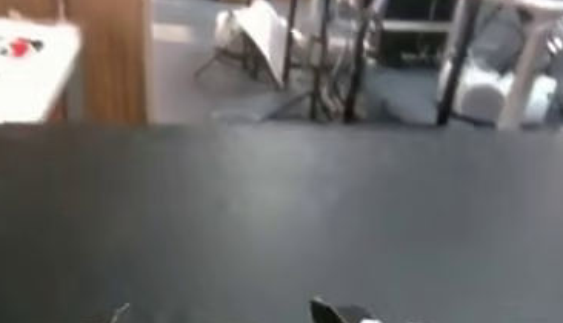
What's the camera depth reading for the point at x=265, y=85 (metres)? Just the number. 3.306
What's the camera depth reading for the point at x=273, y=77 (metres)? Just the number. 3.411
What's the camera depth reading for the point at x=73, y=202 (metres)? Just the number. 0.400
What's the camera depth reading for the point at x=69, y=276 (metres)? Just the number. 0.319
